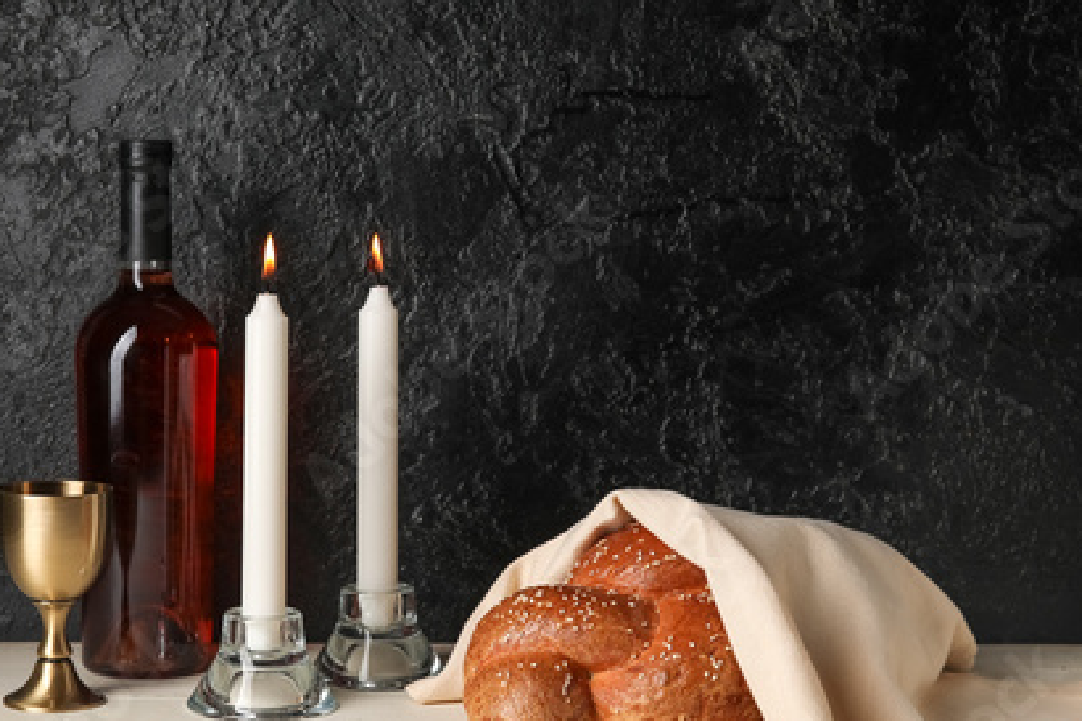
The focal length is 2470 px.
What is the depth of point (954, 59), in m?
1.49
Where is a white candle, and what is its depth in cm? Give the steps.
Location: (265, 463)
Opposite edges: (259, 648), (270, 236)
Apparent size = √((270 − 259)² + (648 − 236)²) = 412 px
Real size ≈ 21.8 cm
Depth = focal length × real size / apparent size = 2470 × 21.8 / 412 = 130.7 cm
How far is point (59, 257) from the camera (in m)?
1.49
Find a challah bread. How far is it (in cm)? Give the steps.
Location: (608, 658)
Opposite edges: (465, 674), (729, 645)
Apparent size = √((729 − 465)² + (674 − 645)²) = 266 px
Real size ≈ 13.3 cm
Depth = focal length × real size / apparent size = 2470 × 13.3 / 266 = 123.5 cm
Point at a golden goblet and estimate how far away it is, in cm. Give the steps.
Location: (54, 577)
Opposite edges: (54, 481), (54, 711)
Apparent size = 711 − 481 = 230 px
Real size ≈ 12.2 cm
Depth = focal length × real size / apparent size = 2470 × 12.2 / 230 = 131.0 cm
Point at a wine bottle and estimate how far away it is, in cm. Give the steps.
Location: (146, 447)
Opposite edges: (146, 141), (151, 674)
Apparent size = √((151 − 146)² + (674 − 141)²) = 533 px
Real size ≈ 30.1 cm
Depth = focal length × real size / apparent size = 2470 × 30.1 / 533 = 139.5 cm
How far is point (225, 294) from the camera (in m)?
1.49
